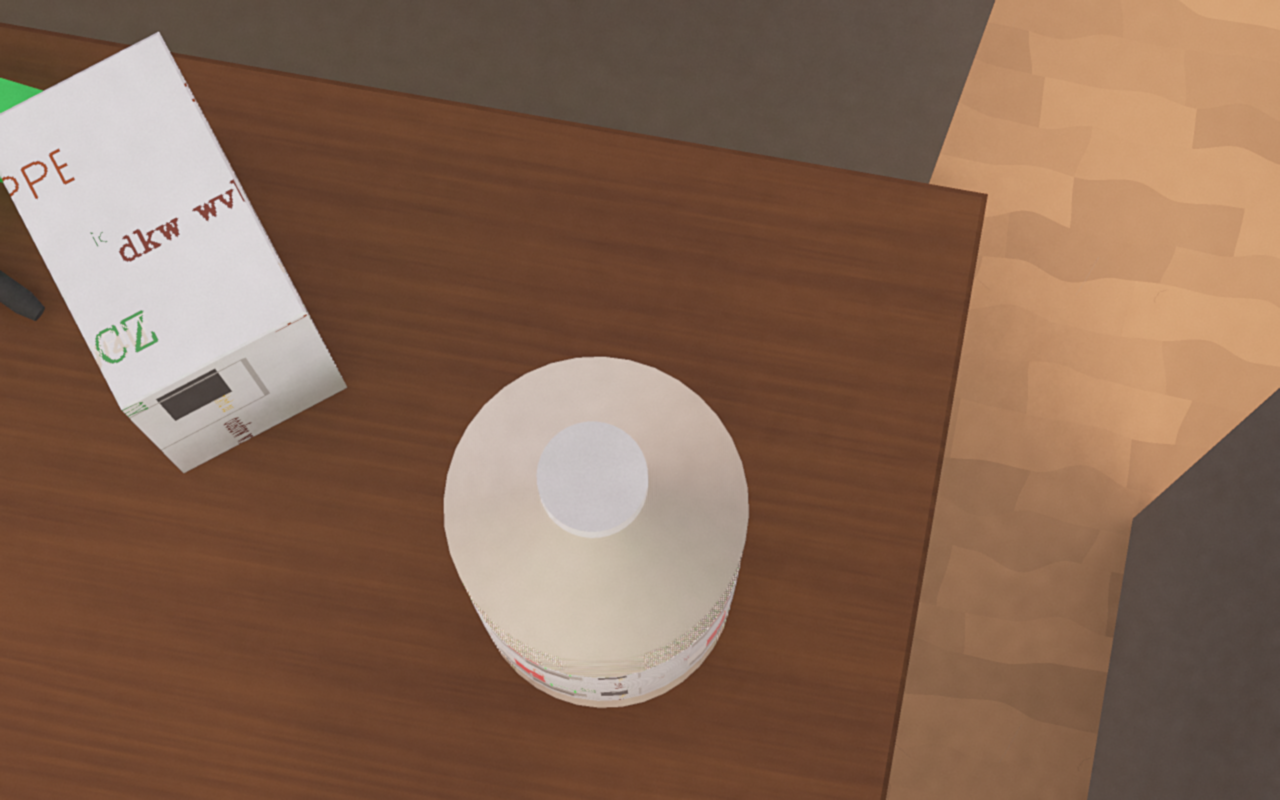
the bottle at (598, 528) camera depth (metres): 1.10
the surface at (469, 226) range from camera (metres): 1.42
measured depth of the surface at (221, 432) (metres): 1.37
depth to the box at (162, 256) (metres): 1.25
the surface at (1072, 686) vs the surface at (565, 690) farther: surface at (1072, 686)
